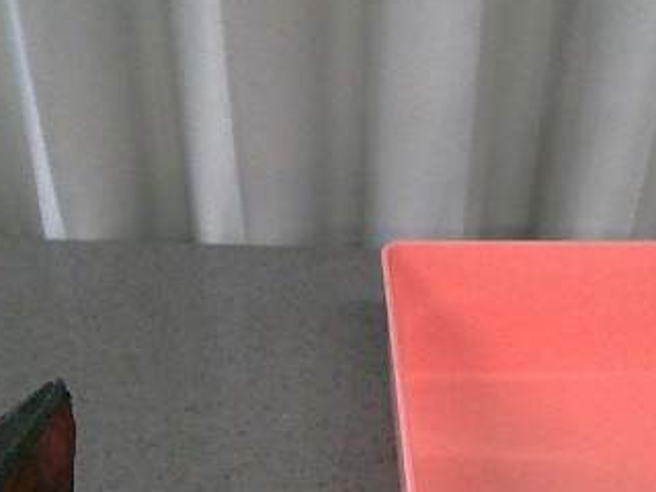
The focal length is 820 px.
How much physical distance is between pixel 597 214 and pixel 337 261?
223 mm

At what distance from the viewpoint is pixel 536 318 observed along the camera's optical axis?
0.545m

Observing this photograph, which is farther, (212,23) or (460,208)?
(460,208)

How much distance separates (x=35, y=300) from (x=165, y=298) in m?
0.103

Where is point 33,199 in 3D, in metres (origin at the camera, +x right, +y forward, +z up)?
(-0.265, 0.736, 0.042)

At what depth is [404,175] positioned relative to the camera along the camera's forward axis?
0.685m

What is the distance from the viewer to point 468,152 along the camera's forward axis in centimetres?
66.3

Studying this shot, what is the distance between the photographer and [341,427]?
522 millimetres

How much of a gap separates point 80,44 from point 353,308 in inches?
11.87

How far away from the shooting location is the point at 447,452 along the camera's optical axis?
1.631 feet

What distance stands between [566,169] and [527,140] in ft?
0.133

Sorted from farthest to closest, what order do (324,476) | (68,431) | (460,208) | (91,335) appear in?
(460,208)
(91,335)
(324,476)
(68,431)

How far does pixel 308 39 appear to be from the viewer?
0.640 m

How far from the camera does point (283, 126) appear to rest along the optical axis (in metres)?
0.672

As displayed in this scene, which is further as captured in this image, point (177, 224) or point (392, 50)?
point (177, 224)

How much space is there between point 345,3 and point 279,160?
0.141m

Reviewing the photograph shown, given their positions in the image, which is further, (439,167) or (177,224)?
(177,224)

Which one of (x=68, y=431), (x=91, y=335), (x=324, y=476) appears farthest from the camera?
(x=91, y=335)

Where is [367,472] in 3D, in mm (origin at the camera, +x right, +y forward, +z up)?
(24, 488, -135)

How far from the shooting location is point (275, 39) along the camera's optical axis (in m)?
0.631

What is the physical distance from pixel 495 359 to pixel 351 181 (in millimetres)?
224

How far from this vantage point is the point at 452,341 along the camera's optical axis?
55.5 centimetres

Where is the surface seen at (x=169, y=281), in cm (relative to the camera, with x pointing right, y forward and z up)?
(-13.1, 67.5, -2.9)
